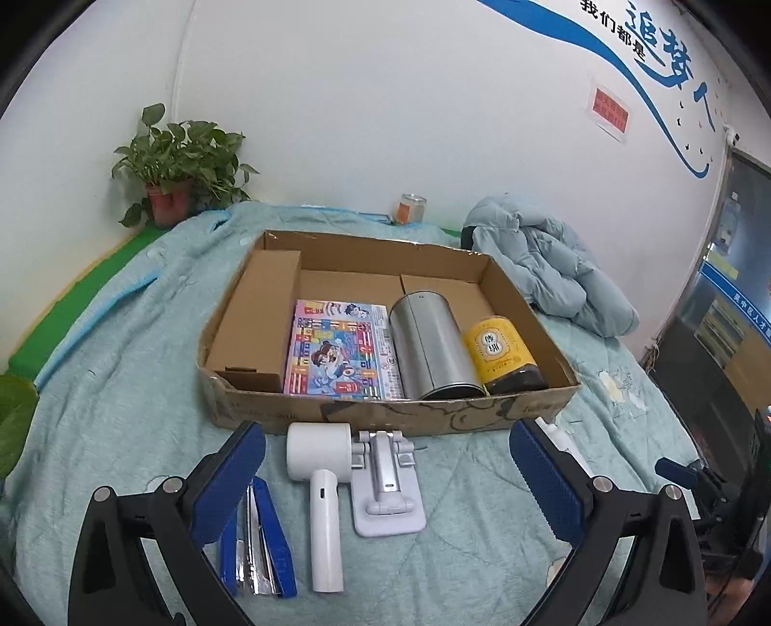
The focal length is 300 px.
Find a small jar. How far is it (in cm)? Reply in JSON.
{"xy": [410, 209], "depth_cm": 88.7}
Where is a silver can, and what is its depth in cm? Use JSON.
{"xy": [428, 337], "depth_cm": 33.7}
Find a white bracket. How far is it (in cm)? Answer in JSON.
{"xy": [385, 481], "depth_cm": 25.8}
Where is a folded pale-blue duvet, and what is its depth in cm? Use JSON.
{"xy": [550, 269], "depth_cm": 57.6}
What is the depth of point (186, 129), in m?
0.55
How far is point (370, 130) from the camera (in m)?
0.78
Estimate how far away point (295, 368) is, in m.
0.32
